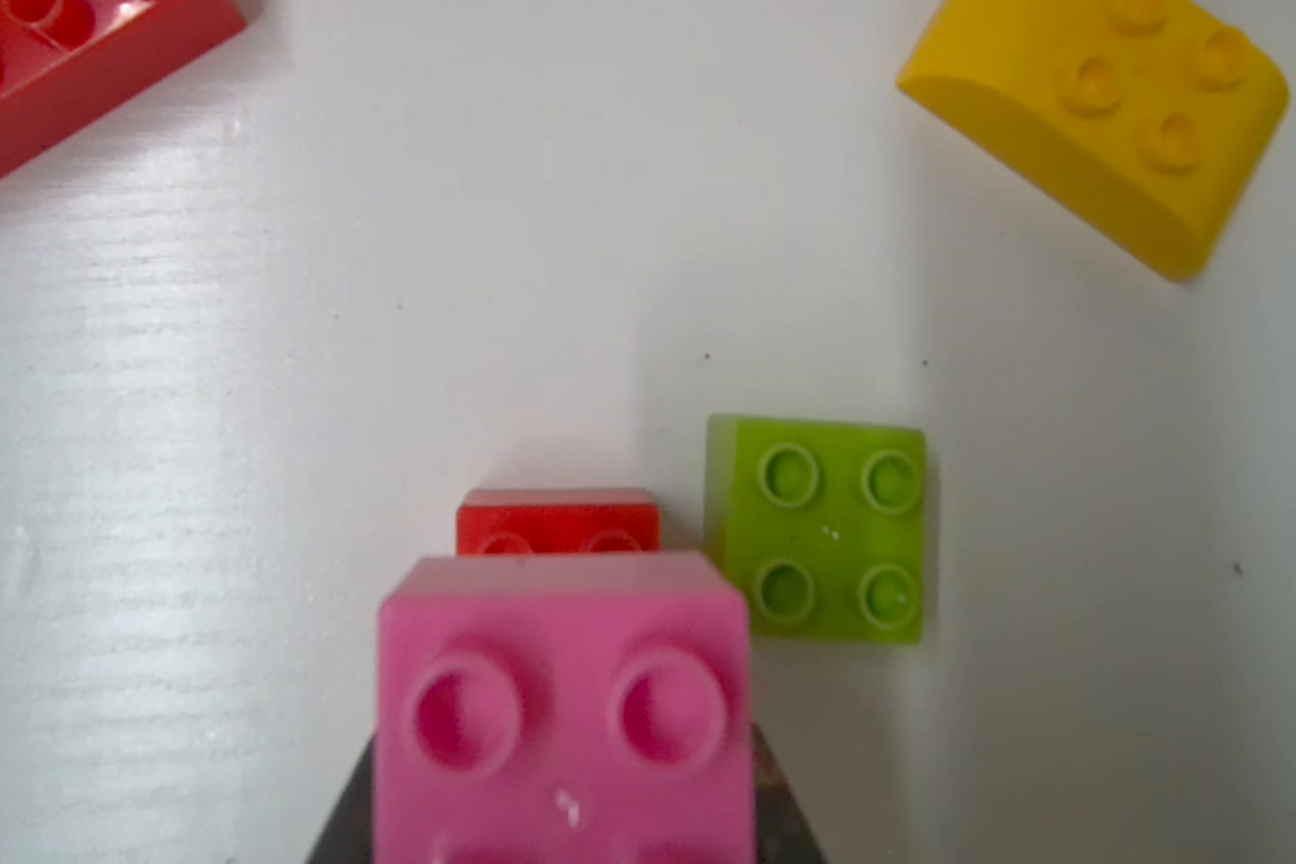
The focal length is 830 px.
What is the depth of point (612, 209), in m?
0.149
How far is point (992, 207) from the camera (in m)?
0.154
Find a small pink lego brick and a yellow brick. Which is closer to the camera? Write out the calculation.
Small pink lego brick: at (565, 821), depth ≈ 6.6 cm
Yellow brick: at (1074, 63), depth ≈ 13.5 cm
Depths: 6.6 < 13.5
Closer to the camera: small pink lego brick
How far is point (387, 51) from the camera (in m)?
0.149
